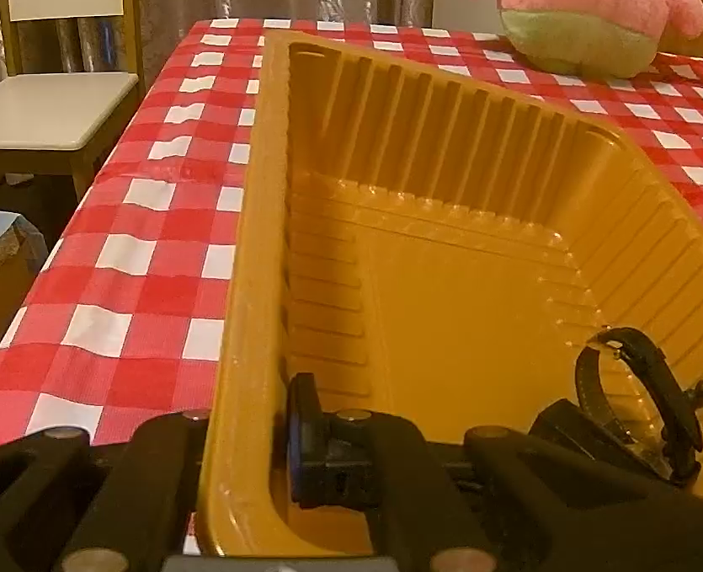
Let me know whether the white chair at 61,34 is farther from the camera than 340 cm. Write 1 for yes and 0 for no. -> 0
How far away does the yellow ribbed plastic tray at 465,237 sit from the point where this was shot (cm)? -> 31.5 cm
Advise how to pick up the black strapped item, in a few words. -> Grip it gently by the strap.
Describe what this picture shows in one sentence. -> A black gripper is at a yellow ribbed plastic tray containing a black strapped item, on a table with a red and white checked cloth, with a plush toy and a chair in the background.
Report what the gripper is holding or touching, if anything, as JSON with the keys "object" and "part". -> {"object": "yellow plastic tray", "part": "side wall"}
